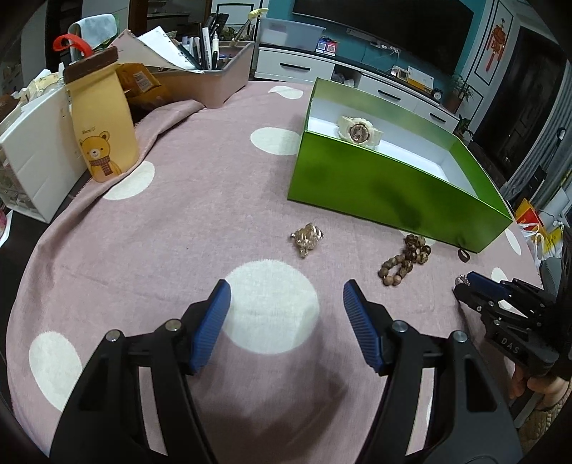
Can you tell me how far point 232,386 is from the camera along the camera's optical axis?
0.105m

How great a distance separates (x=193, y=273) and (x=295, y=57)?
1.769 m

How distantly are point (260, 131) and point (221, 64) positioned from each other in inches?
6.25

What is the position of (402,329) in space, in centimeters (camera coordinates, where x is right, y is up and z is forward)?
(4.6, -4.1, 7.0)

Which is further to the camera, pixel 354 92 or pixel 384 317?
pixel 354 92

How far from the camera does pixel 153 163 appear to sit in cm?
20.6

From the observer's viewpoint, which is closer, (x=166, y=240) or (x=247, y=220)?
(x=166, y=240)

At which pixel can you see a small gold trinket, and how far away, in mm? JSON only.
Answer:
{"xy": [306, 238], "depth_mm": 168}

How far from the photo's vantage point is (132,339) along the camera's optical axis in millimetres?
64

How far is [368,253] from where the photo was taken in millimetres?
185

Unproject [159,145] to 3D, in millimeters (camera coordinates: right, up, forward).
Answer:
(-156, 101, 227)

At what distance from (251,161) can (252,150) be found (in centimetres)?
2.2

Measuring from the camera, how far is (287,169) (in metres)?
0.235

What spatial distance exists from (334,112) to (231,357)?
1.141 ft

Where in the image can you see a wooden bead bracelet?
(406, 260)

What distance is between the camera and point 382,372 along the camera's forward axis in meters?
0.060

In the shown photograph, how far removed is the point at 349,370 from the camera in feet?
0.400

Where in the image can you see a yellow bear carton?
(102,117)

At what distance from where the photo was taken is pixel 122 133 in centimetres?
16.7

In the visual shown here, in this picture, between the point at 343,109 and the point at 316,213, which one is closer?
the point at 316,213
